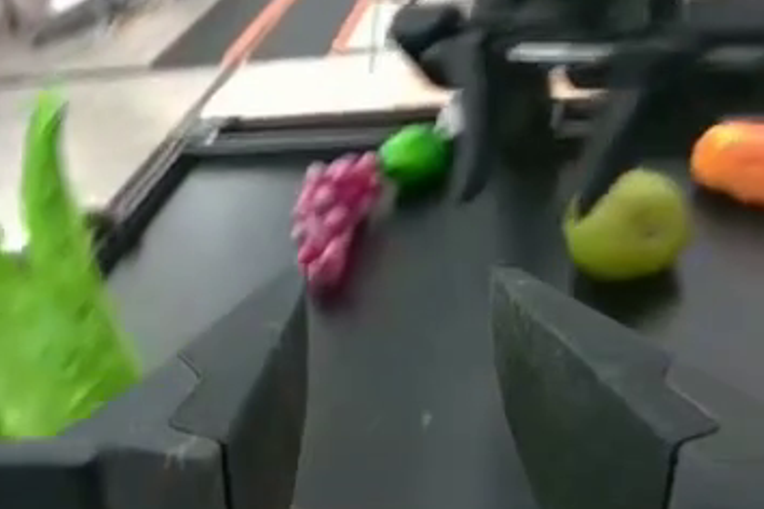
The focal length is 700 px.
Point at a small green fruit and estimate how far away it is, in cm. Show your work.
Location: (626, 242)
Edge pixels: (572, 258), (686, 201)
Apparent size = √((686 - 572)² + (258 - 201)²) = 127 px
Real size ≈ 8.2 cm
Distance from the camera = focal length × real size / apparent size = 700 × 8.2 / 127 = 45.2 cm
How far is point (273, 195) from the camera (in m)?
0.675
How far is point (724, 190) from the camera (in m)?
0.530
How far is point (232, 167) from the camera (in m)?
0.737
